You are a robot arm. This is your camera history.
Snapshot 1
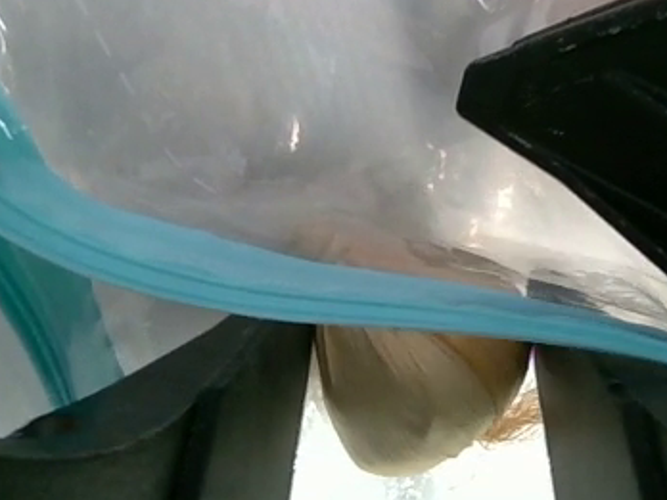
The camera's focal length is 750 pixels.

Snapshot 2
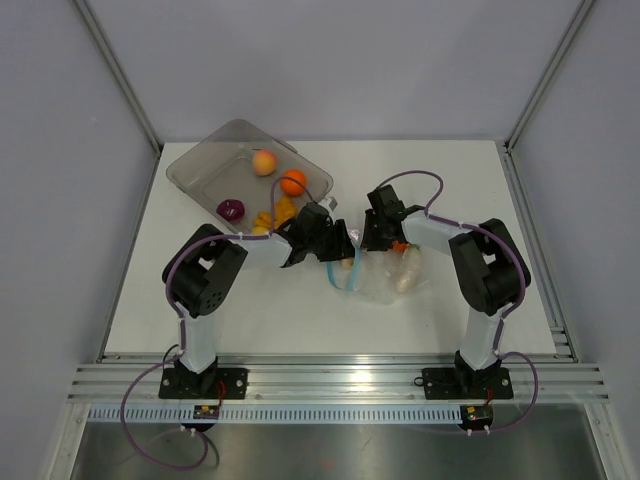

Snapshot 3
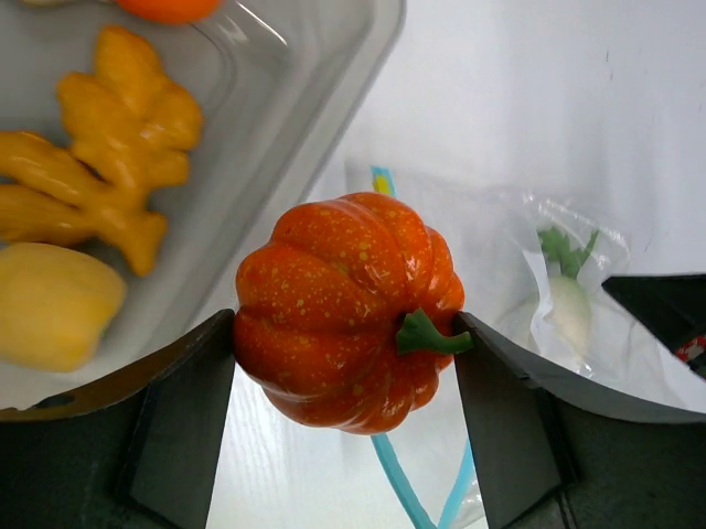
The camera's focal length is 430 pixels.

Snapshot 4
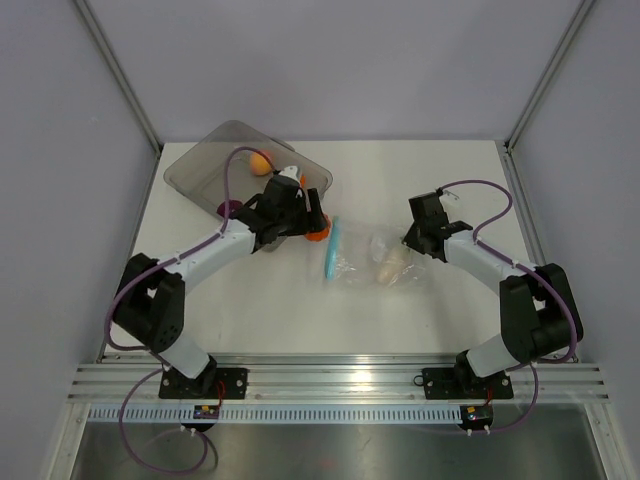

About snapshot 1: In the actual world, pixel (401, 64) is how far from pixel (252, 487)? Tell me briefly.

Looks like 0.092 m.

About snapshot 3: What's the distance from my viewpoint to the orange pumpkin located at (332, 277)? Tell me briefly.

Approximately 0.124 m.

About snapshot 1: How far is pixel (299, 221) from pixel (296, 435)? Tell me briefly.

Close to 0.043 m.

